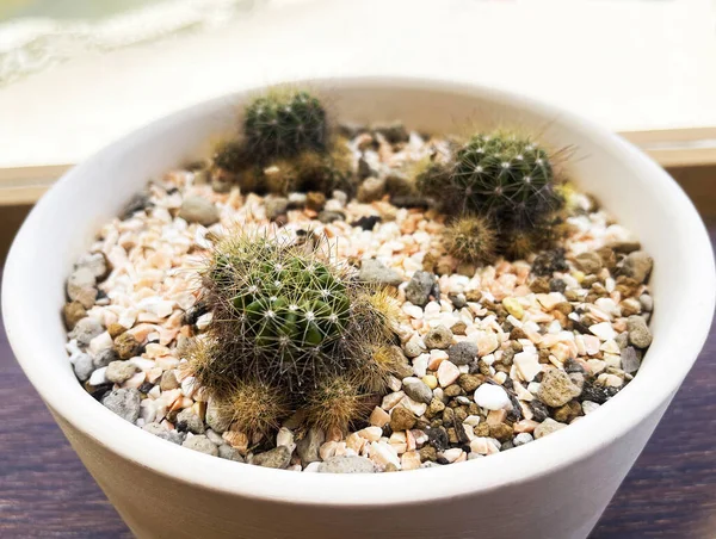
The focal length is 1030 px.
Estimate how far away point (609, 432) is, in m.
0.192
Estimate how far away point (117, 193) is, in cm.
28.5
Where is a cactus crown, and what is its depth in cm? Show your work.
Position in the image: (288, 332)
Opposite edges: (207, 267), (369, 394)
Size in the image = √((369 - 207)² + (394 - 267)²) = 206 px
True size ≈ 4.3 cm
Depth = focal length × true size / size in the image = 1030 × 4.3 / 206 = 21.5 cm
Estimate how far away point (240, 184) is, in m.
0.302
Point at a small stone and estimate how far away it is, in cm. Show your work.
Position in the image: (346, 465)
Opposite edges: (319, 465), (374, 465)
Size in the image = 374 - 319 = 55 px
True size ≈ 1.1 cm
Depth = focal length × true size / size in the image = 1030 × 1.1 / 55 = 20.6 cm
